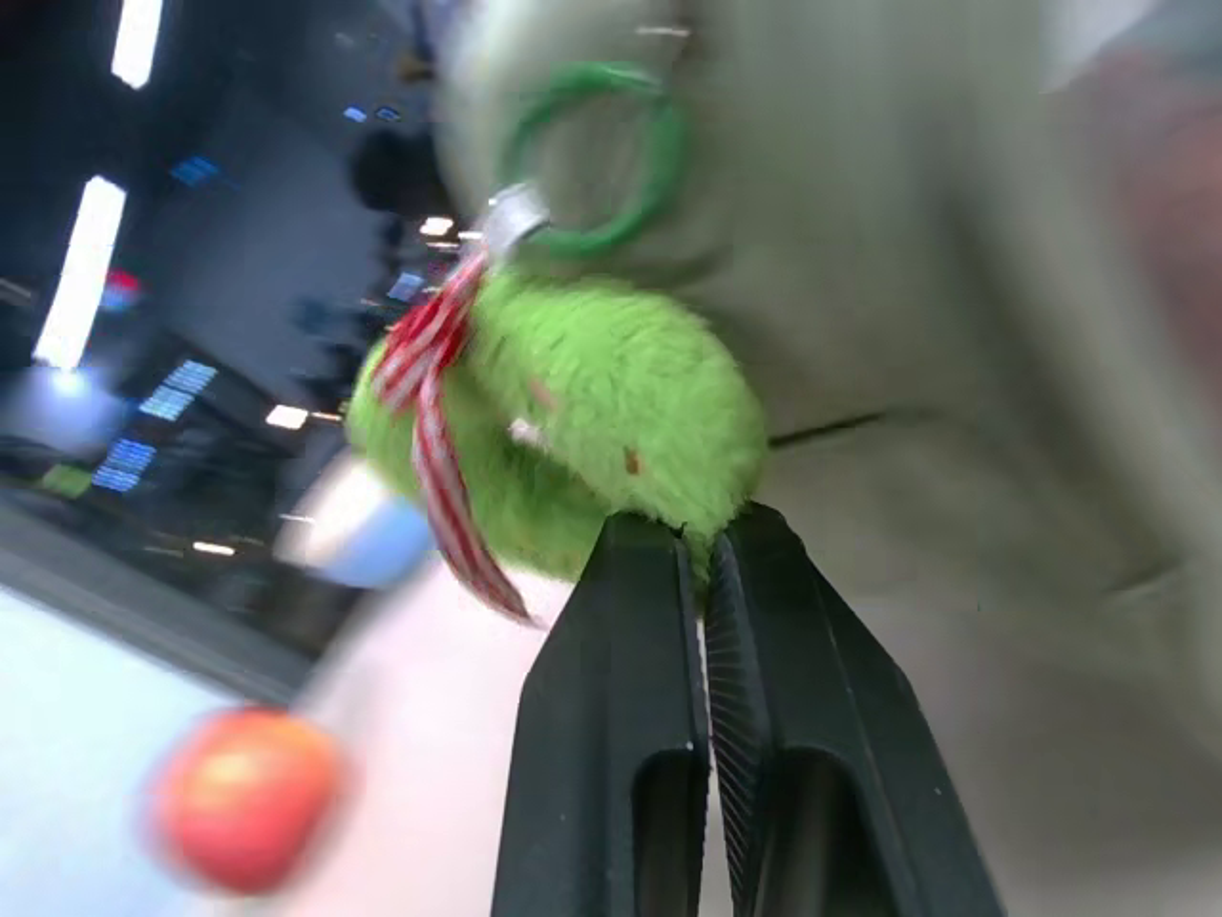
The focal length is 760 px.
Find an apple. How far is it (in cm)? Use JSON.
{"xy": [243, 797], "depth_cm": 36.2}
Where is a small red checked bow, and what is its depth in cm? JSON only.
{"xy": [426, 342], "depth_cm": 11.9}
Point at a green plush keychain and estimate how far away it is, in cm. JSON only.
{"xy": [638, 409], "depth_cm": 8.6}
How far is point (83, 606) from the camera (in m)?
0.680
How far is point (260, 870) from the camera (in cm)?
36.4
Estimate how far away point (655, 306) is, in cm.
9.3
